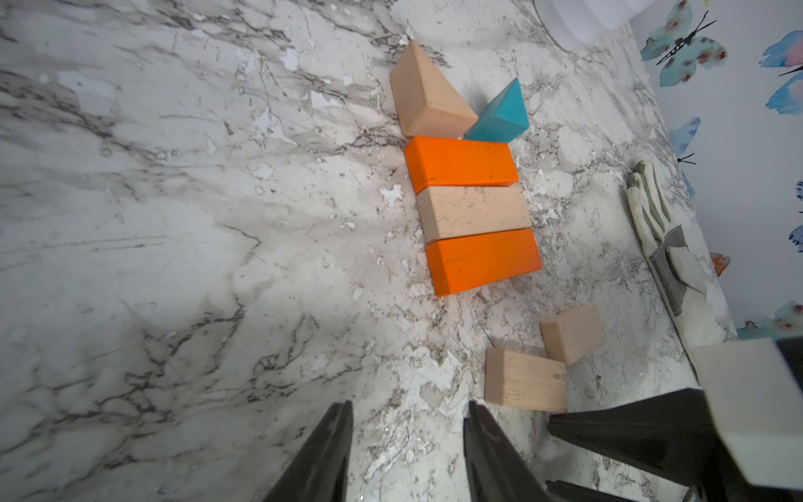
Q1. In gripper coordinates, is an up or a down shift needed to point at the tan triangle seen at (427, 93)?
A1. Up.

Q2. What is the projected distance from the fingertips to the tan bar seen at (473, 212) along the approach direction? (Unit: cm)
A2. About 10.5 centimeters.

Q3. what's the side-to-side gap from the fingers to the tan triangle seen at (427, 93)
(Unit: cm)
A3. 1.3 centimeters right.

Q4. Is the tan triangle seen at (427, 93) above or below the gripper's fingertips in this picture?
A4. Above.

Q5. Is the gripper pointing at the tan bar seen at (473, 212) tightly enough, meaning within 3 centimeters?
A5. No.

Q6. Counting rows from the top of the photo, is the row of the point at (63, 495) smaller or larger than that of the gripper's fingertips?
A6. Larger.

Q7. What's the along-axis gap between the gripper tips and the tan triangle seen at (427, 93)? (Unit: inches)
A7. About 4.5 inches.

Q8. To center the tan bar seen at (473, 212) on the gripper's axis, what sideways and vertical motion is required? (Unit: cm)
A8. 4.4 centimeters right; 3.0 centimeters up.

